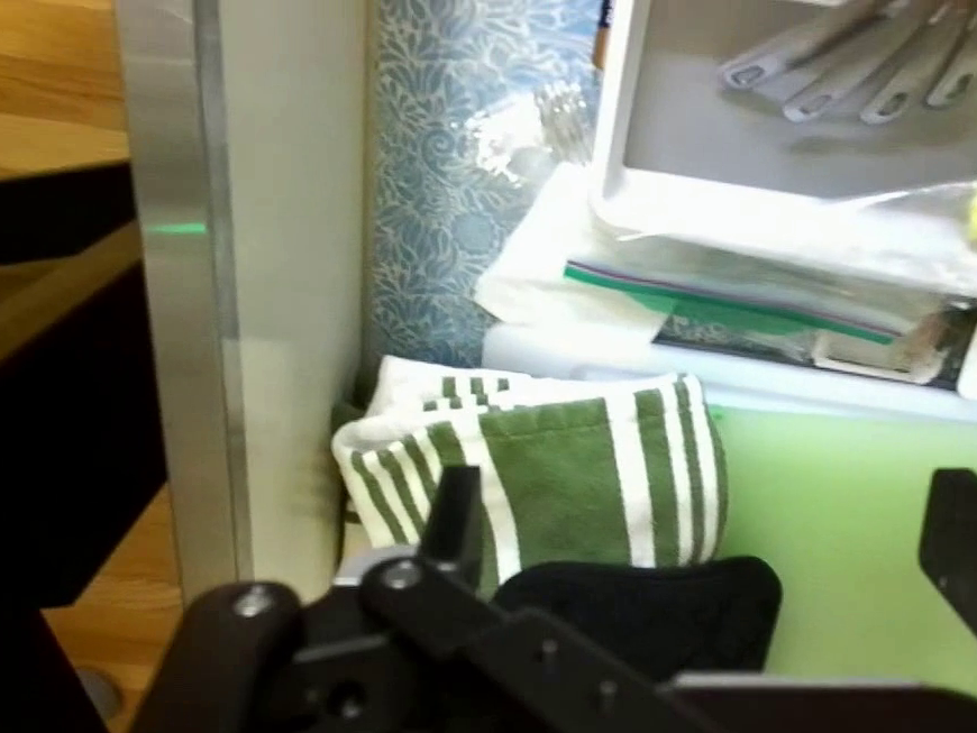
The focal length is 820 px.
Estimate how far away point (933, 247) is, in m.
0.396
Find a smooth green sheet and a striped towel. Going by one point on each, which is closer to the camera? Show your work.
Smooth green sheet: pixel (829, 475), depth ≈ 42.6 cm
Striped towel: pixel (594, 452), depth ≈ 35.3 cm
Depths: 35.3 < 42.6
Closer: striped towel
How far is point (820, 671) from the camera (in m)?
0.473
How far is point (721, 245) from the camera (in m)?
0.377
